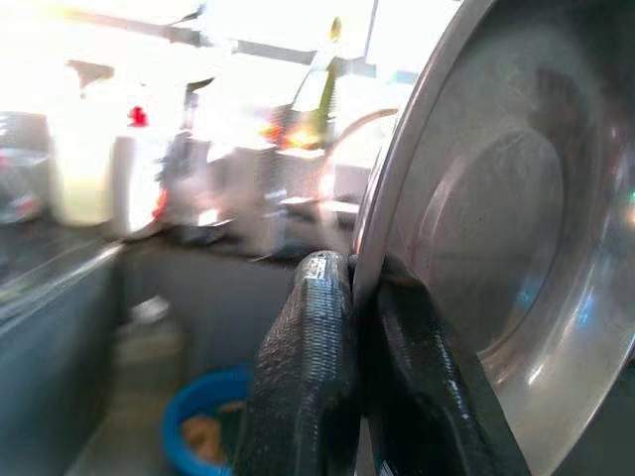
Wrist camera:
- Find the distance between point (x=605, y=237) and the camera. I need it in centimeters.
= 17.4
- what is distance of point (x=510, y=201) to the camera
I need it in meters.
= 0.140
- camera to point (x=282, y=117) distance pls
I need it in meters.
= 0.553
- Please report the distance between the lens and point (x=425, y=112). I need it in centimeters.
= 6.6
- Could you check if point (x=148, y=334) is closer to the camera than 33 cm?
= nope
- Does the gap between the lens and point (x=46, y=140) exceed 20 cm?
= yep
